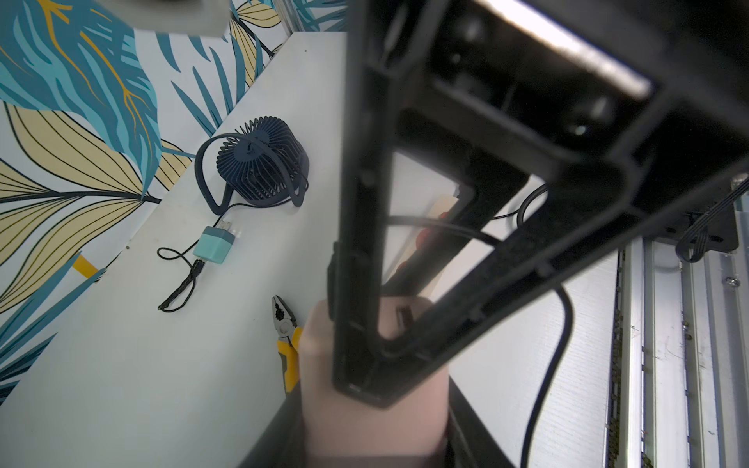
The plug is approximately forty-six millimetres in width.
Lengthwise, the plug comes in at around sixty-nine millimetres.
The distance from the camera to the plug is three hundred ninety-one millimetres.
